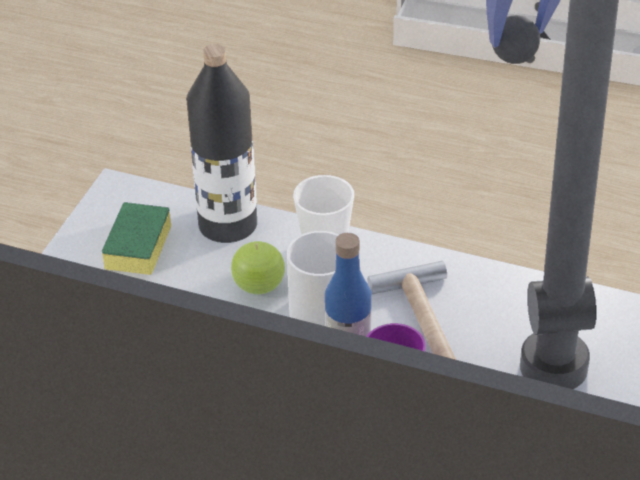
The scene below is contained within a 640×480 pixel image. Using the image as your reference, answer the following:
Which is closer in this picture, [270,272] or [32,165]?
[270,272]

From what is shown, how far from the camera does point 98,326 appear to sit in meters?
1.37

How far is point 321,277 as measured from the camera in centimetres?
202.7

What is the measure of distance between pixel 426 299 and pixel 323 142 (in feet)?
5.82

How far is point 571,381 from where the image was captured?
1997mm

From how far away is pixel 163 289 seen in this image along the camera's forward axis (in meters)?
1.33

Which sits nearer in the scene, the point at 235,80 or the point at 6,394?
the point at 6,394

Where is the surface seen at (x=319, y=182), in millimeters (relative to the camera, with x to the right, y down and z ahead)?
(-1, -82, 2187)

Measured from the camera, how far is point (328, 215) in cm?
212.3

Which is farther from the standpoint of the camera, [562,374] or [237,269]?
[237,269]

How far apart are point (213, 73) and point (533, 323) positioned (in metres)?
0.54

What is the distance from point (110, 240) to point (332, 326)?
403 mm

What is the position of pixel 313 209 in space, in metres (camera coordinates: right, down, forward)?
(-0.009, -0.044, 2.210)

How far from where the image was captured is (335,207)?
7.243 ft

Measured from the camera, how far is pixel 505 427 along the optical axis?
1.27m

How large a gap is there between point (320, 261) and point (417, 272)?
13.9 cm

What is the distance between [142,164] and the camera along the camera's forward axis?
379.8cm

